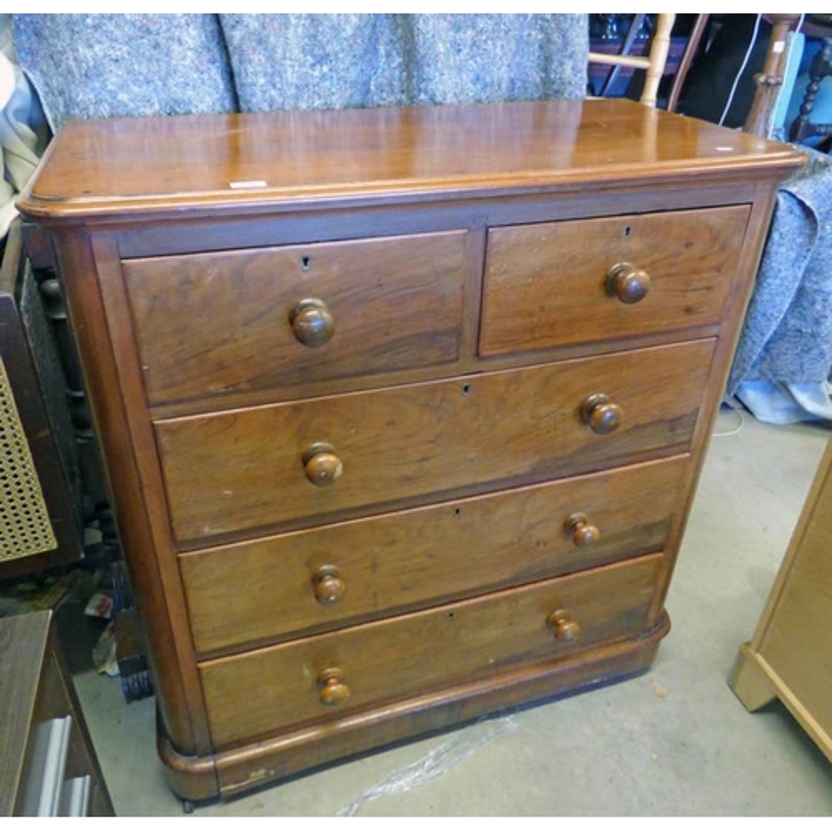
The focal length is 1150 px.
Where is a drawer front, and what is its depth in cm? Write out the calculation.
Position in the image: (421, 441)
Endpoints: (167, 486), (701, 391)
Size in pixels = √((701 − 167)² + (486 − 391)²) = 542 px
Real size ≈ 87.0 cm
Depth = focal length × real size / size in pixels = 1150 × 87.0 / 542 = 184.6 cm
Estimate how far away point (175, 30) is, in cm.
201.5
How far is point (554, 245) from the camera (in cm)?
173.4
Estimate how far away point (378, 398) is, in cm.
177.5
